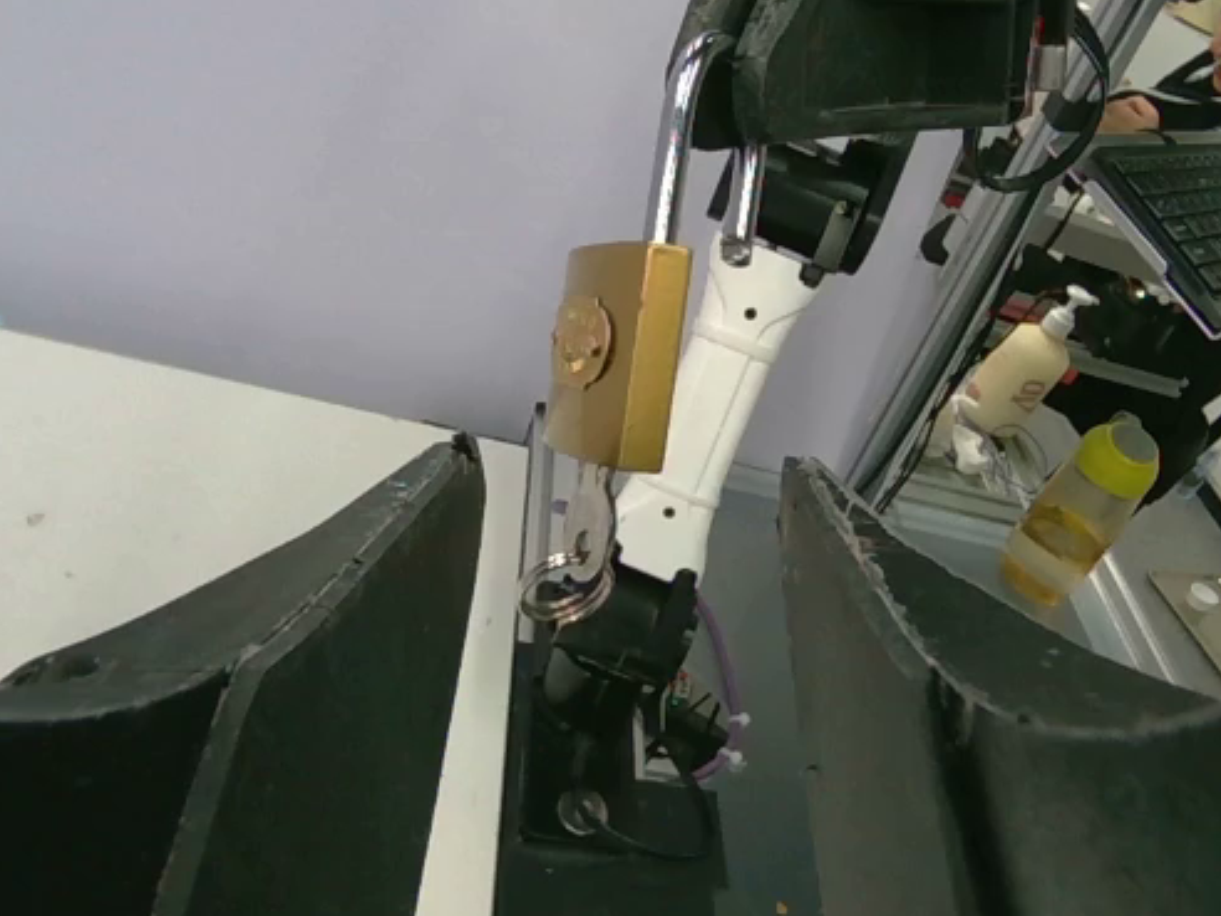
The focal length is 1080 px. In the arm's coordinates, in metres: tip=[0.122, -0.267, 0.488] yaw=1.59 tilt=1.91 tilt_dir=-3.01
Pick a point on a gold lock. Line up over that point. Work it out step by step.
Gold lock: pixel (634, 328)
Where the gripper would land: (624, 470)
Error right in the picture ≈ -0.005 m
Error up in the picture ≈ -0.001 m
Picture right, in the arm's axes = (cos(yaw), sin(yaw)) = (cos(1.59), sin(1.59)) = (-0.019, 1.000)
Picture up, in the arm's axes = (-sin(yaw), cos(yaw)) = (-1.000, -0.019)
Move = error right × picture right + error up × picture up = -0.005 × (-0.019, 1.000) + (-0.001) × (-1.000, -0.019) = (0.001, -0.005) m
New position = tip + move = (0.122, -0.267) + (0.001, -0.005) = (0.123, -0.272) m
Distance to move = √(0.001² + (-0.005)²) = 0.005 m
Lined up before moving (within 0.02 m)? 0.005 < 0.02, so yes
